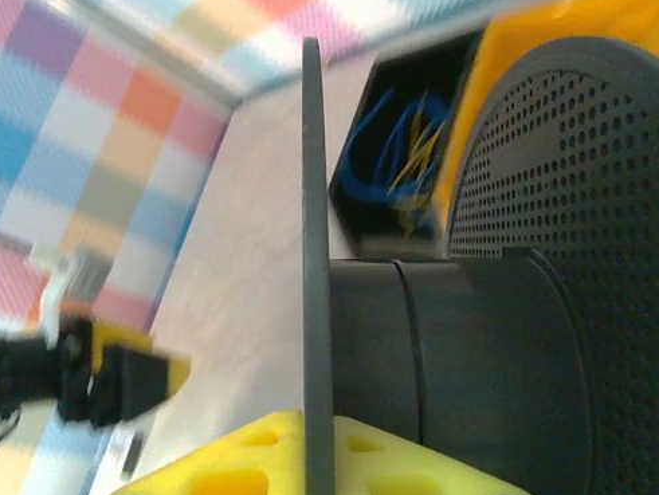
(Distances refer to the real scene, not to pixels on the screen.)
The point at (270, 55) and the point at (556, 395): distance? About 74.4 centimeters, straight-line.
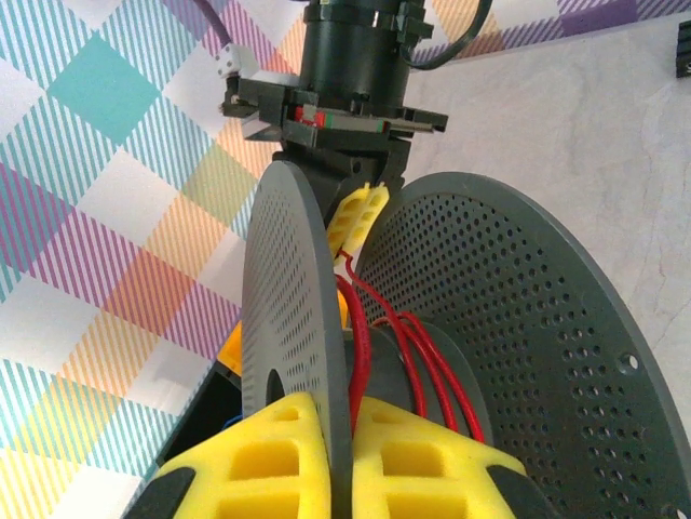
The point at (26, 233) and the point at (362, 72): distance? About 43.0 centimeters, straight-line.
